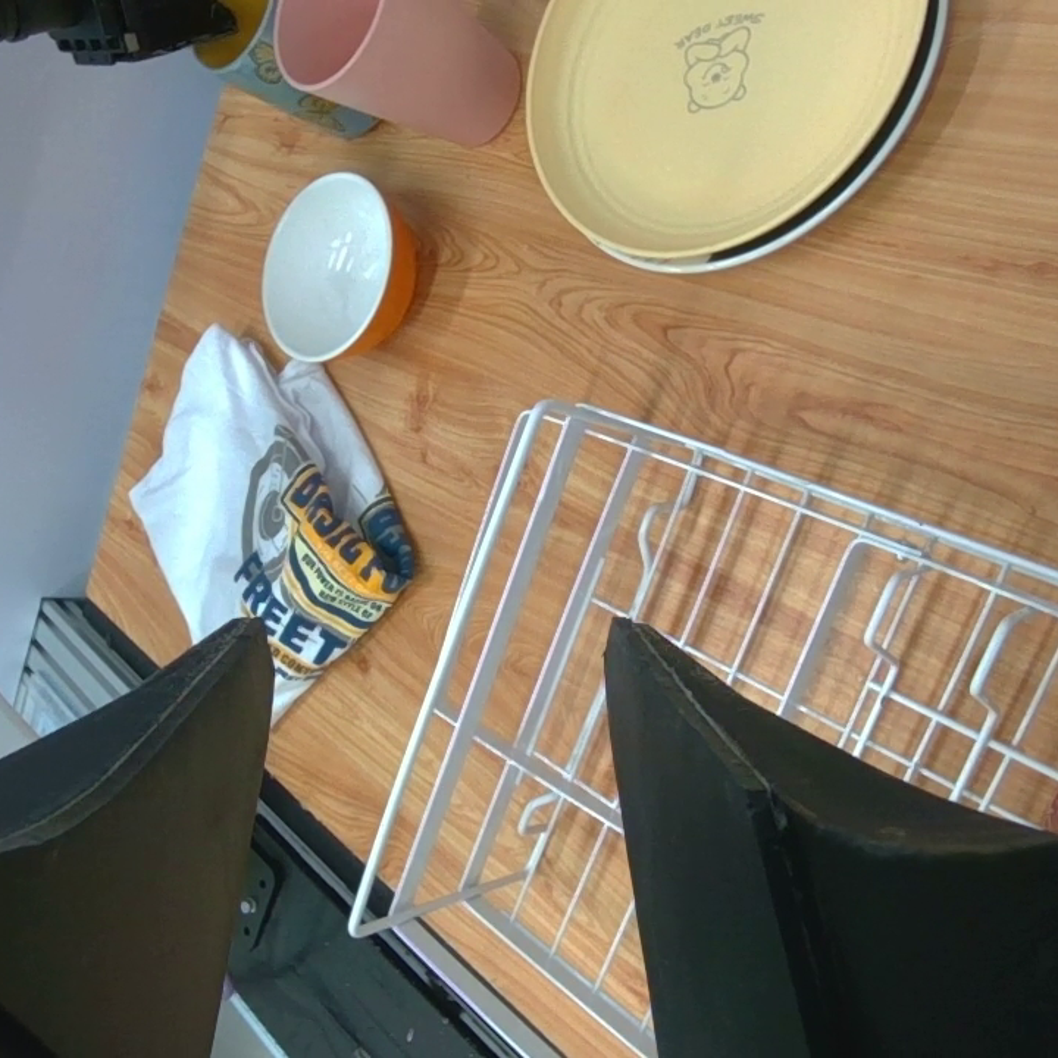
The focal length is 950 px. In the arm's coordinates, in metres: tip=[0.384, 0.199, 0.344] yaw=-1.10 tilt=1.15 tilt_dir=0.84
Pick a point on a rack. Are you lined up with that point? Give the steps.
Rack: pixel (955, 659)
Spot straight below the gripper: (934, 639)
Gap right in the image ≈ 0.007 m
Gap up in the image ≈ -0.008 m
Image right, in the arm's axes = (cos(yaw), sin(yaw)) = (cos(-1.10), sin(-1.10)) = (0.454, -0.891)
Image up, in the arm's axes = (-sin(yaw), cos(yaw)) = (0.891, 0.454)
Move = gap right * image right + gap up * image up = 0.007 * (0.454, -0.891) + (-0.008) * (0.891, 0.454) = (-0.004, -0.010) m
Target = tip + move = (0.384, 0.199) + (-0.004, -0.010) = (0.380, 0.189) m
Length of the move = sqrt((-0.004)^2 + (-0.010)^2) = 0.011 m
Lined up (within 0.02 m)? 0.011 < 0.02, so yes
